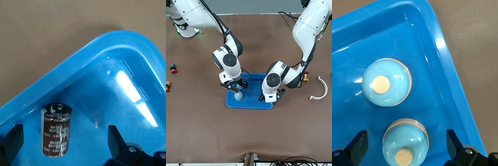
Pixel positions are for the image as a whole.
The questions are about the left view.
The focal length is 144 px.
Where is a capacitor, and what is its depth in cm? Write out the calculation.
Location: (55, 130)
Edges: (56, 103), (56, 157)
Span in pixels = 157 - 103 = 54 px
Actual span ≈ 5.2 cm
Depth = focal length · actual span / span in pixels = 144 · 5.2 / 54 = 13.9 cm
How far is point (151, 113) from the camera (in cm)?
15.4
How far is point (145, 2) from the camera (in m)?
0.133
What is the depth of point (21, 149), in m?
0.174
